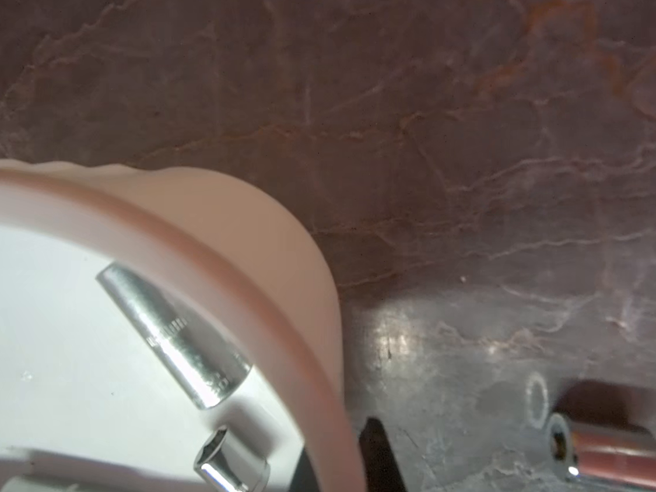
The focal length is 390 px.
| fingertip offset to the short socket at <231, 475> | 37 millimeters to the left, 36 millimeters down and 15 millimeters forward |
| the long socket at <179, 341> fingertip range | 53 millimeters |
